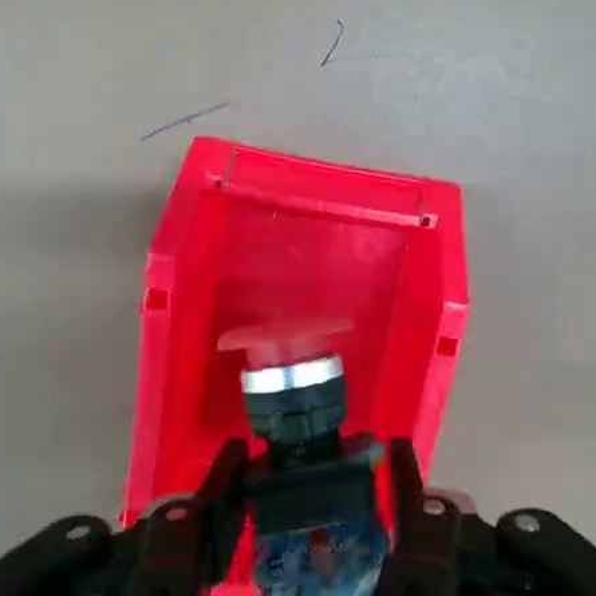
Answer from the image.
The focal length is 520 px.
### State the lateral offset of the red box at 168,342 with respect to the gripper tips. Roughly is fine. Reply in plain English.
Approximately 6 cm to the left.

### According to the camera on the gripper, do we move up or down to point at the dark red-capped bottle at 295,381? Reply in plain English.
That's a move up.

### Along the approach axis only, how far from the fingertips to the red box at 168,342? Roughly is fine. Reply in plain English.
Around 3 cm to go.

